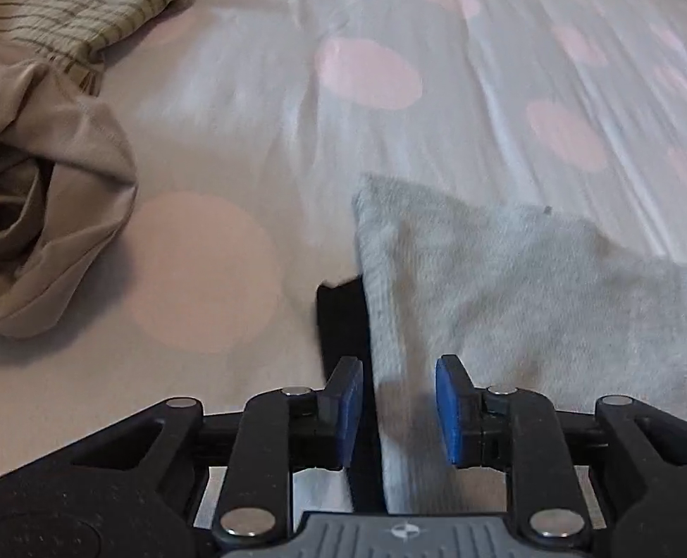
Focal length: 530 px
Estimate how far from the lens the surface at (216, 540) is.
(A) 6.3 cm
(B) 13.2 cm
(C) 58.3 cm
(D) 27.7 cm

(A) 6.3 cm

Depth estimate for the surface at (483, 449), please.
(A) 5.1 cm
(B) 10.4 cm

(B) 10.4 cm

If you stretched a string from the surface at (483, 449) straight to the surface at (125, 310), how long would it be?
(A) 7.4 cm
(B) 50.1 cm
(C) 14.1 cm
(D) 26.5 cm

(C) 14.1 cm

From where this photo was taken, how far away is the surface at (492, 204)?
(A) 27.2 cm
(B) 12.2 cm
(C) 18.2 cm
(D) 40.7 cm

(A) 27.2 cm

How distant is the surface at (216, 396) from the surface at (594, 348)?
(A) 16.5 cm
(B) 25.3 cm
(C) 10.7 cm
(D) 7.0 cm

(A) 16.5 cm

